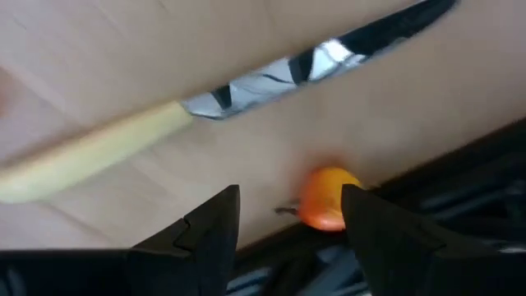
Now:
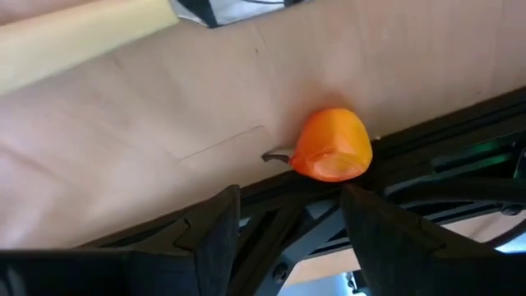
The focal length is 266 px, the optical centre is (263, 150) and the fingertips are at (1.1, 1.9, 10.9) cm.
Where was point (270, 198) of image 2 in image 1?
[285, 247]
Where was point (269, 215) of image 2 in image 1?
[286, 266]
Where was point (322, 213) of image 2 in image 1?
[333, 256]
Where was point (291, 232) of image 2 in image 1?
[307, 275]
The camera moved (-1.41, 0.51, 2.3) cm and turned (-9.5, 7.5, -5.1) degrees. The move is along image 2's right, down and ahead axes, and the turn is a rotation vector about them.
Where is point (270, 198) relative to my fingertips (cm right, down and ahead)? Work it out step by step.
In image 1: (285, 247)
Lens distortion: small
With the camera's turn undone = (285, 247) rotated by (9.5, -7.5, 5.1) degrees = (243, 199)
Shift in x = 243 − 270 = -27 px
Pixels from centre = 243 − 263 = -20 px
Depth = (focal length × move right − pixels from centre × move ahead) ÷ shift = (266 × (-1.41) − (-20) × 2.3) ÷ (-27) = (-375.06 − (-46)) ÷ (-27) = -329.06 ÷ (-27) = 12.2 cm
Right of the camera = (x − centre x) × depth ÷ focal length = (270 − 263) × 12.2 ÷ 266 = 0.3 cm
Down from the camera = (y − centre y) × depth ÷ focal length = (198 − 150) × 12.2 ÷ 266 = 2.2 cm
From the fingertips = (right, down, depth) − fingertips = (0.3, 2.2, 12.2) − (1.1, 1.9, 10.9) = (-0.8, 0.3, 1.3) cm
Between the fingers? maybe
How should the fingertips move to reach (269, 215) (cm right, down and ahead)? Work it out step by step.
In image 1: (286, 266)
Lens distortion: small
With the camera's turn undone = (286, 266) rotated by (9.5, -7.5, 5.1) degrees = (243, 217)
Shift in x = 243 − 269 = -26 px
Pixels from centre = 243 − 263 = -20 px
Depth = (focal length × move right − pixels from centre × move ahead) ÷ shift = (266 × (-1.41) − (-20) × 2.3) ÷ (-26) = (-375.06 − (-46)) ÷ (-26) = -329.06 ÷ (-26) = 12.7 cm
Right of the camera = (x − centre x) × depth ÷ focal length = (269 − 263) × 12.7 ÷ 266 = 0.3 cm
Down from the camera = (y − centre y) × depth ÷ focal length = (215 − 150) × 12.7 ÷ 266 = 3.1 cm
From the fingertips = (right, down, depth) − fingertips = (0.3, 3.1, 12.7) − (1.1, 1.9, 10.9) = (-0.8, 1.2, 1.8) cm
Between the fingers? no
